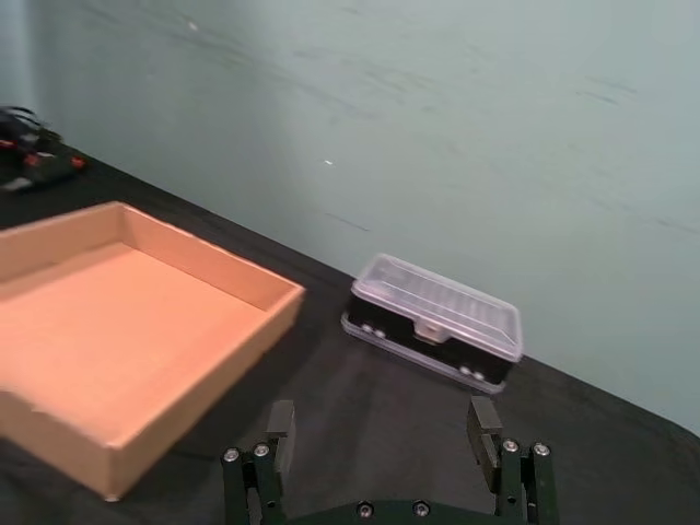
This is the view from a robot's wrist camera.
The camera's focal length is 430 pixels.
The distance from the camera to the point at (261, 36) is 718 millimeters.
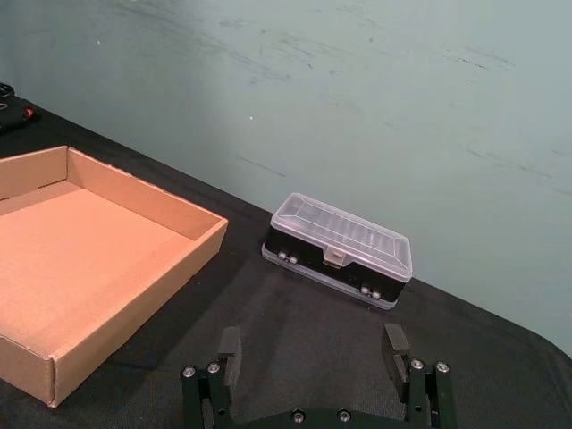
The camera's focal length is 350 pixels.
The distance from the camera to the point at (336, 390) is 267 millimeters.
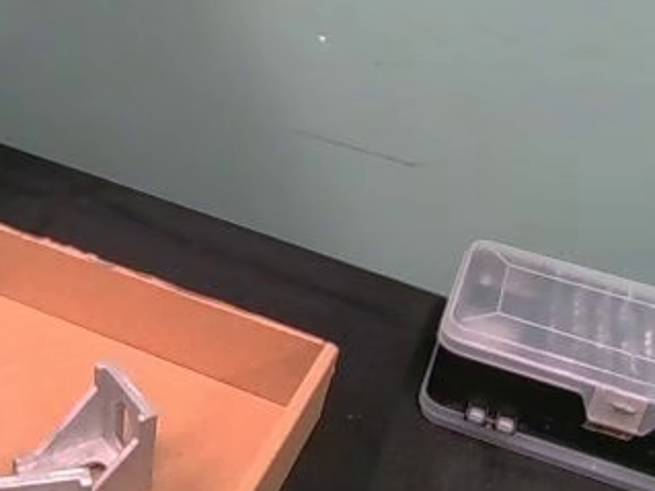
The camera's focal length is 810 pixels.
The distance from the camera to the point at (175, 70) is 762 millimeters.
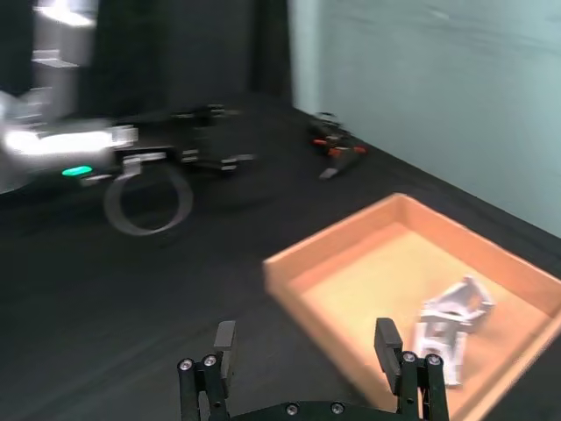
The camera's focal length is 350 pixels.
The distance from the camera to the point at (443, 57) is 732 millimeters.
